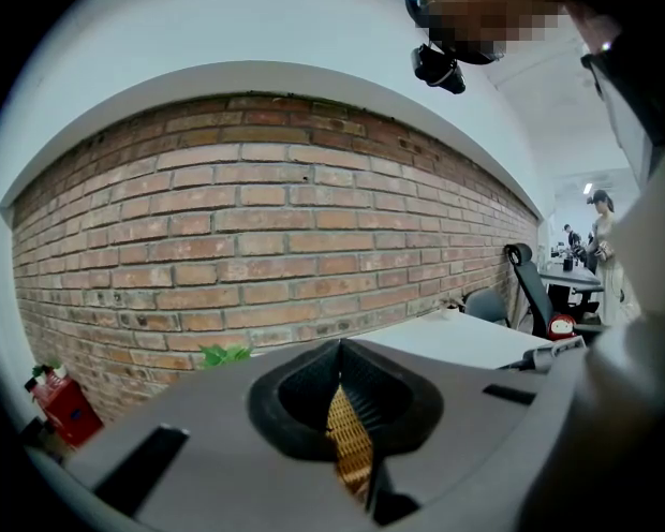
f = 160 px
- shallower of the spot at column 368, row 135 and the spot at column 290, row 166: the spot at column 290, row 166
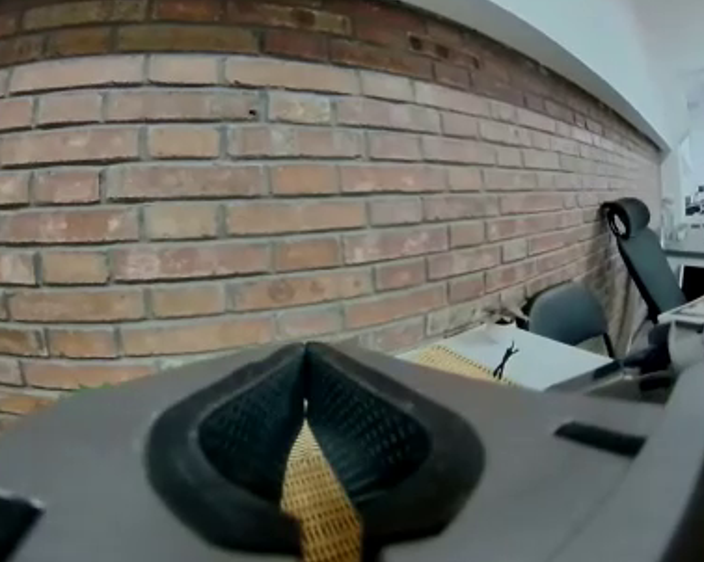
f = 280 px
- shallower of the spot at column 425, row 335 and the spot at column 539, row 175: the spot at column 425, row 335
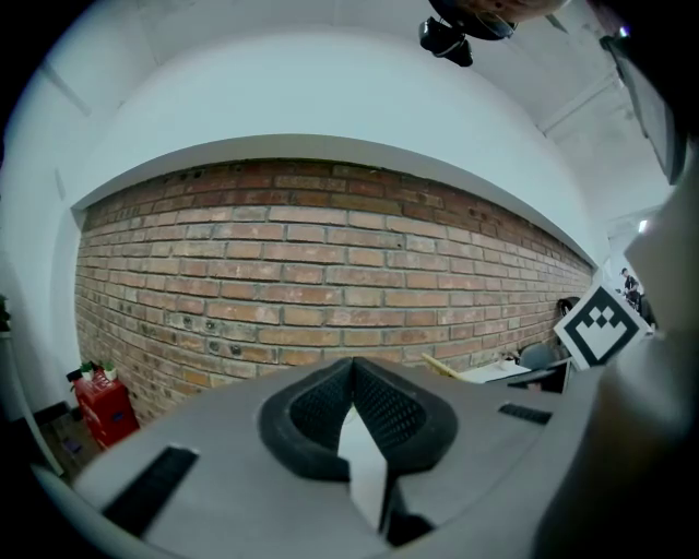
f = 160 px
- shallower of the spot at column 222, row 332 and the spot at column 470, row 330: the spot at column 222, row 332
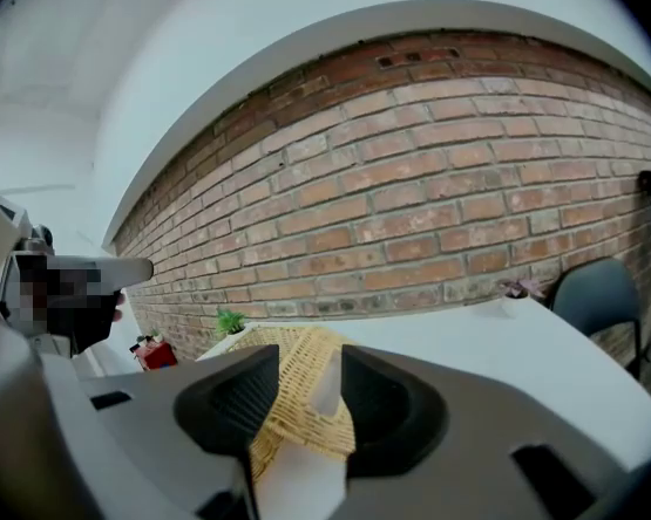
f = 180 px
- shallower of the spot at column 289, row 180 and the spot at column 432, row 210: the spot at column 432, row 210
